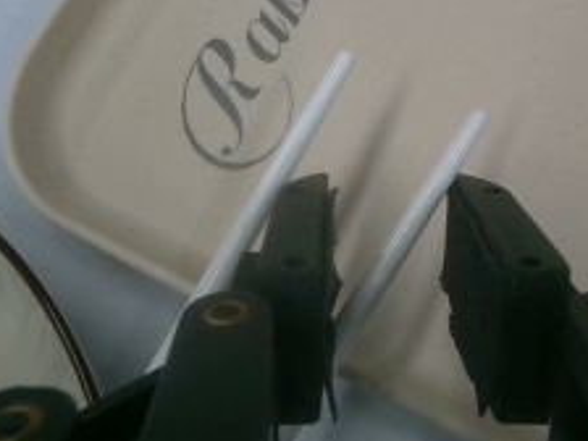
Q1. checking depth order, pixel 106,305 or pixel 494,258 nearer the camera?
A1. Pixel 494,258 is nearer the lens.

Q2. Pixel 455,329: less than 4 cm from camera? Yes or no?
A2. no

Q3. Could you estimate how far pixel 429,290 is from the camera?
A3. About 12.8 cm from the camera.

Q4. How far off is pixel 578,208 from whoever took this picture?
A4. Estimated at 12.6 cm.

